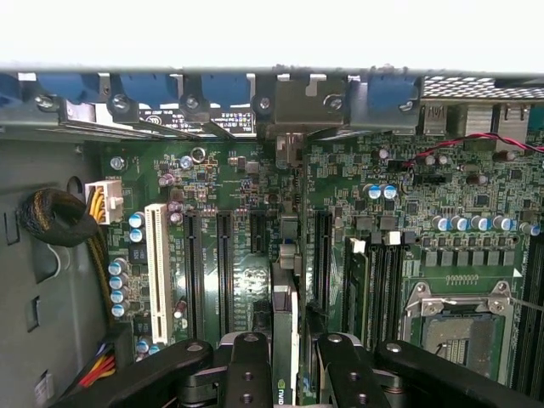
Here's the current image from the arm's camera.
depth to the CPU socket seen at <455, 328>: 22.5 cm
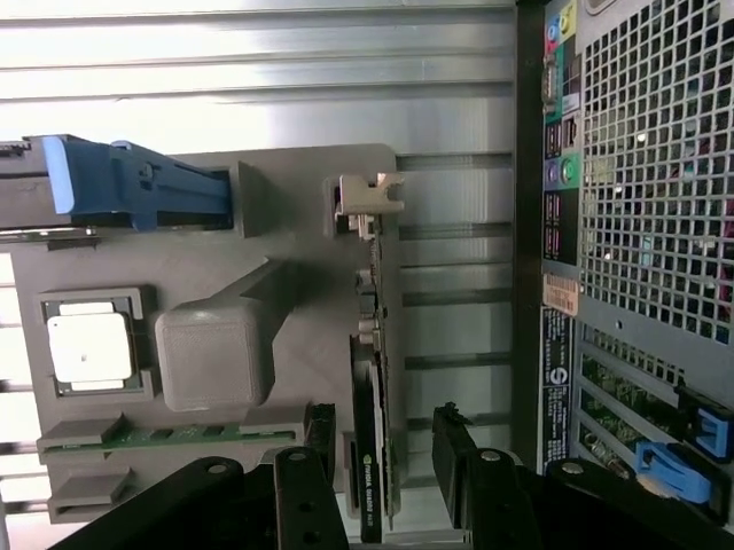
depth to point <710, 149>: 13.3 cm
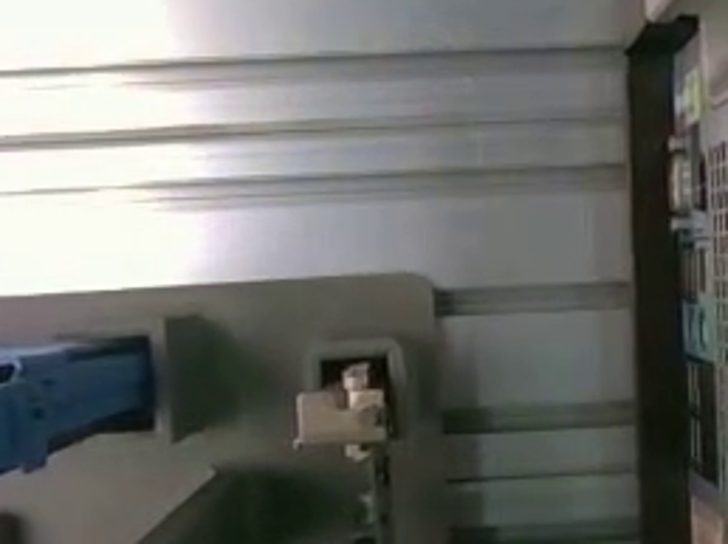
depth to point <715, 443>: 31.4 cm
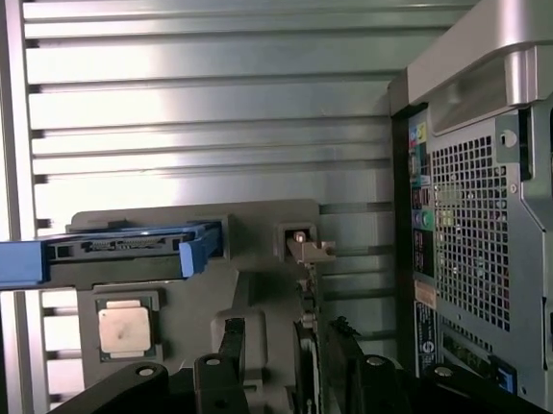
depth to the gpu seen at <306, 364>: 26.5 cm
